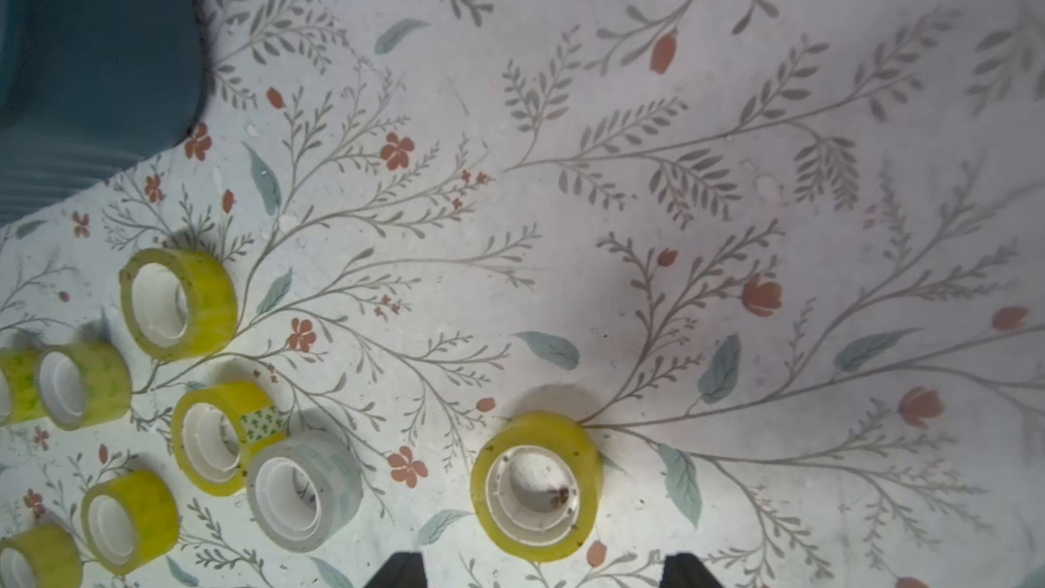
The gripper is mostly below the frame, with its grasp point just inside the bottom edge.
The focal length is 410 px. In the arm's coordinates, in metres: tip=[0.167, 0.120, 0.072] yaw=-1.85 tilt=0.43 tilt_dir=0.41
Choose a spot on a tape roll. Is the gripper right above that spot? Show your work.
Tape roll: pixel (536, 482)
Spot straight below the gripper: (582, 484)
Error right in the picture ≈ -0.022 m
Error up in the picture ≈ -0.010 m
Picture right, in the arm's axes = (cos(yaw), sin(yaw)) = (cos(-1.85), sin(-1.85)) = (-0.276, -0.961)
Picture up, in the arm's axes = (-sin(yaw), cos(yaw)) = (0.961, -0.276)
Move = error right * picture right + error up * picture up = -0.022 * (-0.276, -0.961) + (-0.010) * (0.961, -0.276) = (-0.004, 0.024) m
New position = tip + move = (0.167, 0.120) + (-0.004, 0.024) = (0.163, 0.144) m
Distance to move = sqrt((-0.004)^2 + 0.024^2) = 0.024 m
Lined up (within 0.02 m)? 0.024 >= 0.02, so no
